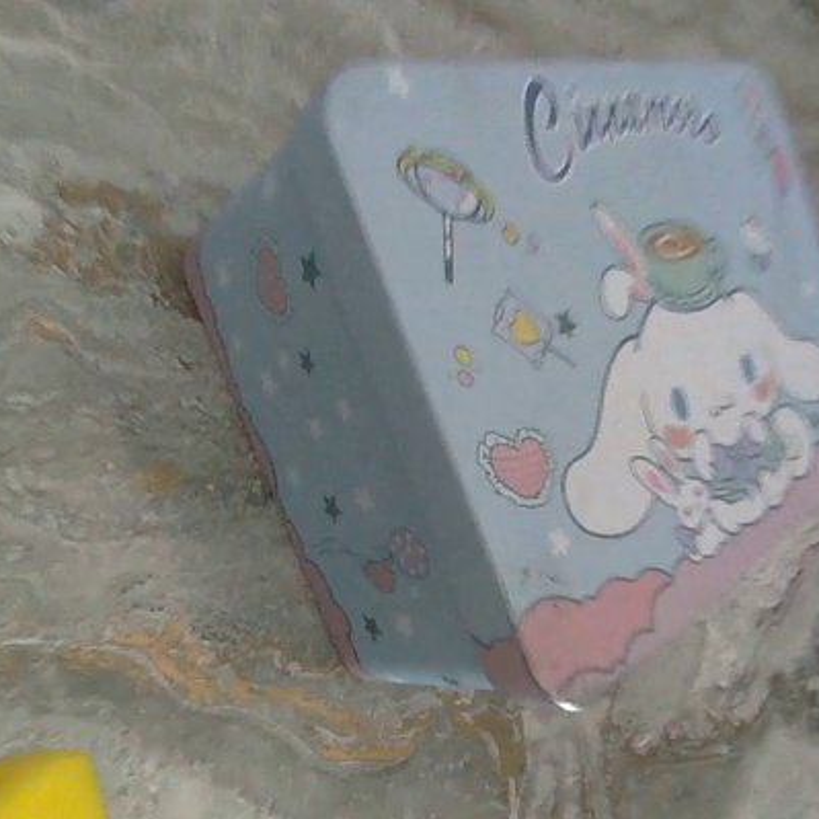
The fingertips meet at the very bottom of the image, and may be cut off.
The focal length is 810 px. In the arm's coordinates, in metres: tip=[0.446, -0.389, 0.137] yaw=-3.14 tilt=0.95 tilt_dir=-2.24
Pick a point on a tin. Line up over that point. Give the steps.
Tin: pixel (557, 370)
Where the gripper would land: (158, 746)
Gap right in the picture ≈ 0.047 m
Gap up in the picture ≈ 0.077 m
Picture right, in the arm's axes = (cos(yaw), sin(yaw)) = (cos(-3.14), sin(-3.14)) = (-1.000, -0.002)
Picture up, in the arm's axes = (-sin(yaw), cos(yaw)) = (0.002, -1.000)
Move = gap right × picture right + gap up × picture up = 0.047 × (-1.000, -0.002) + 0.077 × (0.002, -1.000) = (-0.047, -0.077) m
Goal = tip + move = (0.446, -0.389) + (-0.047, -0.077) = (0.399, -0.466) m
Length of the move = √((-0.047)² + (-0.077)²) = 0.090 m
Lined up before moving (within 0.02 m)? 0.090 ≥ 0.02, so no
